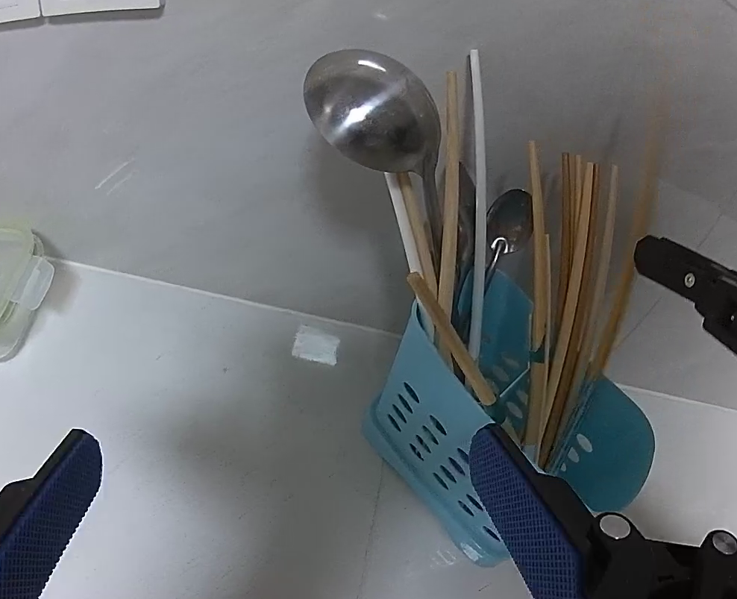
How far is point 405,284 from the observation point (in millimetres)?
352

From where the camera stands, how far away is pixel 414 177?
20.3 centimetres

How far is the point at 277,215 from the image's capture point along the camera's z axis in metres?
0.314

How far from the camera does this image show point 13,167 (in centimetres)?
28.8

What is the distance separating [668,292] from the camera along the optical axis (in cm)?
31.9

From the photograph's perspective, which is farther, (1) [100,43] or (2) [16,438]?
(2) [16,438]

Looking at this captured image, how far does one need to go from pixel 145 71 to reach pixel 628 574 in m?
0.312

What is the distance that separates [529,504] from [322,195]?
24.7cm

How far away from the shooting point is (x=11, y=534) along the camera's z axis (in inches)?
2.19

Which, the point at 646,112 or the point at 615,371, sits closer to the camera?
the point at 646,112

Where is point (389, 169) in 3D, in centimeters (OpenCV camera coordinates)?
(1.0, -5.2, 18.1)

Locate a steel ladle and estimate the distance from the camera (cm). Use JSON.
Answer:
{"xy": [370, 111], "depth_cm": 17.5}

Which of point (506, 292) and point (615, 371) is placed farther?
point (615, 371)

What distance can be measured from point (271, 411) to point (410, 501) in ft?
0.403

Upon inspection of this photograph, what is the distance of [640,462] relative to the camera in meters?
0.216

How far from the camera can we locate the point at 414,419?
274 millimetres

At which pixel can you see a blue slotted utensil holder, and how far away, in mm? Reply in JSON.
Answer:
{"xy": [444, 439], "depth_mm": 256}

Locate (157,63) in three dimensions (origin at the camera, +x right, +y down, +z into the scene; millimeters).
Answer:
(-120, -144, 229)

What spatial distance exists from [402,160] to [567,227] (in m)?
0.113
